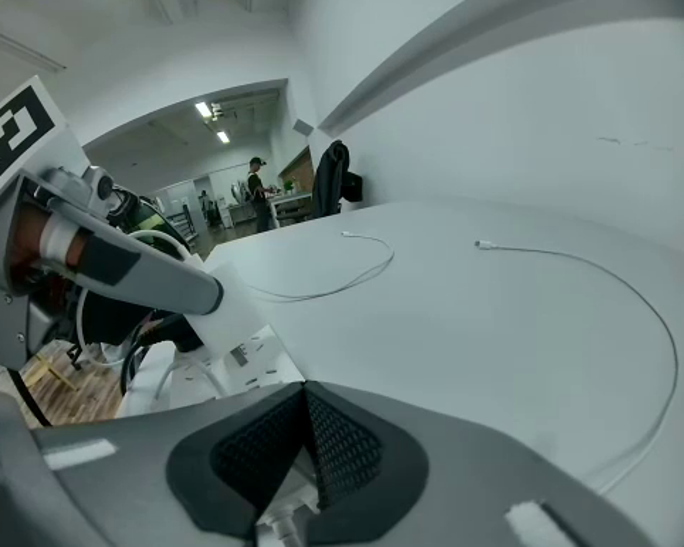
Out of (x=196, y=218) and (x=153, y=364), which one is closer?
(x=153, y=364)

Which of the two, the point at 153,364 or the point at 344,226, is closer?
the point at 153,364

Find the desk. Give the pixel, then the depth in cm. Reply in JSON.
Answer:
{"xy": [495, 345], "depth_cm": 15.4}

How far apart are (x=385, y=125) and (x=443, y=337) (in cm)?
165.9

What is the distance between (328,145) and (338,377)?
2719 mm

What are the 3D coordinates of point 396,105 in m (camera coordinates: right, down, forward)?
(0.384, -1.083, 1.182)

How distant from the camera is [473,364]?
0.14m

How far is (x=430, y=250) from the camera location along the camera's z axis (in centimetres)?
36.3

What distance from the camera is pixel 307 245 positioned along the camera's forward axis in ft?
1.66

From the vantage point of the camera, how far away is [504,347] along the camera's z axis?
151 mm

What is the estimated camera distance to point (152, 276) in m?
0.08

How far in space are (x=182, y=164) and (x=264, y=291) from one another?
5.59 metres

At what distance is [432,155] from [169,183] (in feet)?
17.82

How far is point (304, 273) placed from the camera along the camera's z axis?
34.9 centimetres

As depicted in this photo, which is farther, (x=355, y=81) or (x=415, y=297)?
(x=355, y=81)

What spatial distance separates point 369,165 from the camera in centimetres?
175.1

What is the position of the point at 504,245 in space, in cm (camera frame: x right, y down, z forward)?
(29.1, -5.1, 33.9)

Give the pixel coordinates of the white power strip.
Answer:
(241,351)

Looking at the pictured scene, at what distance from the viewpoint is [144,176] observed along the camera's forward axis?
11.395ft
